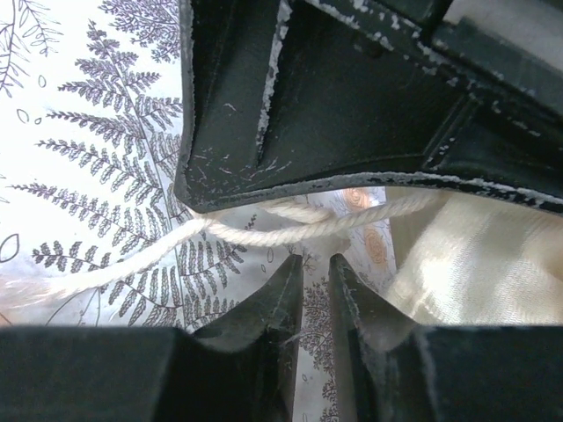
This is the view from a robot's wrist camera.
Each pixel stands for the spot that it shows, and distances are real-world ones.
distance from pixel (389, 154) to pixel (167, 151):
0.119 metres
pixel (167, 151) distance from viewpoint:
0.174 metres
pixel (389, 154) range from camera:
0.081 metres
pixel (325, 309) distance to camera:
0.216 metres
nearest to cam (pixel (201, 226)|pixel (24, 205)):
pixel (24, 205)
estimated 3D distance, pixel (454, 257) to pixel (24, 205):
0.133 metres
